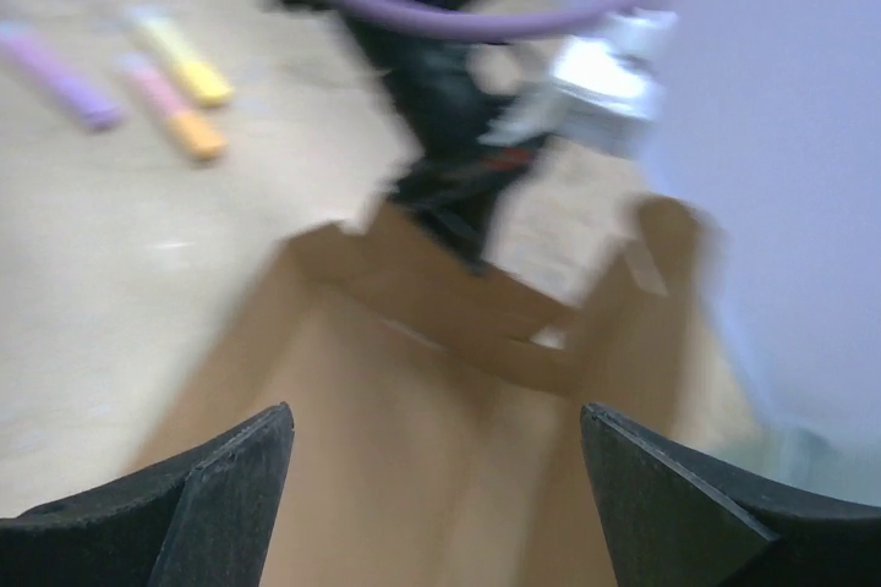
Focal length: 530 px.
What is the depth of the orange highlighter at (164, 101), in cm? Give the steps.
True size ≈ 12.4 cm
Edges: (123, 57), (216, 157)
Apparent size = √((216 − 123)² + (157 − 57)²) = 137 px
Depth = focal length × true size ÷ apparent size = 530 × 12.4 ÷ 137 = 48.0 cm
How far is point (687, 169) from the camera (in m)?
0.652
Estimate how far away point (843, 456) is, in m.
0.402
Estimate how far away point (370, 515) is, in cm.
40.3
